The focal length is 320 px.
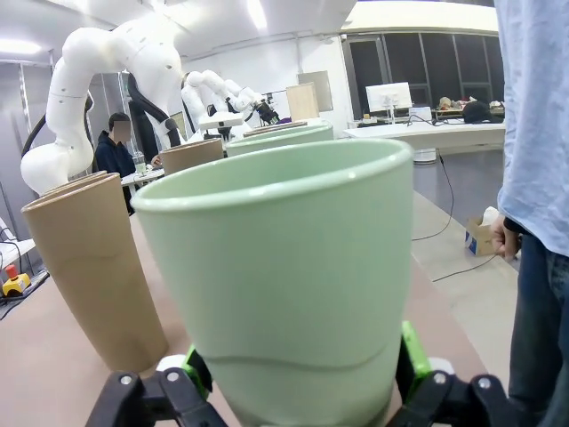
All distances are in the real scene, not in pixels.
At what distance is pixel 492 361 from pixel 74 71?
178.6cm

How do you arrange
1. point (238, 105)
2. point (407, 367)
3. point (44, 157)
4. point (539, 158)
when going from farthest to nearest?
point (238, 105)
point (44, 157)
point (539, 158)
point (407, 367)

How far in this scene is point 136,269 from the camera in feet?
0.77

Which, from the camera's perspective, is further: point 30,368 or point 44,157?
point 44,157

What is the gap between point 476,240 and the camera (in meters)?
1.85

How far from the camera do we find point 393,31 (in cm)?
492.5

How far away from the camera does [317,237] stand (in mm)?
61

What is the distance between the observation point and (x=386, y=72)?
5.21 meters

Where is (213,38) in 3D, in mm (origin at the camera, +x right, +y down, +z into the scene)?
(-1167, -3042, 4554)

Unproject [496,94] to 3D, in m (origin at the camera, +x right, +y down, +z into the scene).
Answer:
(4.465, -2.706, 5.265)

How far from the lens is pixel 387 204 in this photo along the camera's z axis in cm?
6.5

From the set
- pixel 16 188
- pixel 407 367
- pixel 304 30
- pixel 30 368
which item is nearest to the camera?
pixel 407 367

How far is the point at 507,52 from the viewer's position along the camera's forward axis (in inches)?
13.01

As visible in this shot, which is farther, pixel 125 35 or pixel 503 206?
pixel 125 35

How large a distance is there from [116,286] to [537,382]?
690 mm

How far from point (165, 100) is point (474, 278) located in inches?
72.25

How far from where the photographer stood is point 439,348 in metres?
0.21

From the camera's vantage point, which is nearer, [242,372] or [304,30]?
[242,372]

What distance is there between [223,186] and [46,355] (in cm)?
32.2

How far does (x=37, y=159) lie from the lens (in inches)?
24.17

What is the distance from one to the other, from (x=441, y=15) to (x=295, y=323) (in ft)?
21.95

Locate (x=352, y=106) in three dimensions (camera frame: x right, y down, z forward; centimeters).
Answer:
(123.4, -212.3, 543.4)

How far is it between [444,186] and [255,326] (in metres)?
3.88
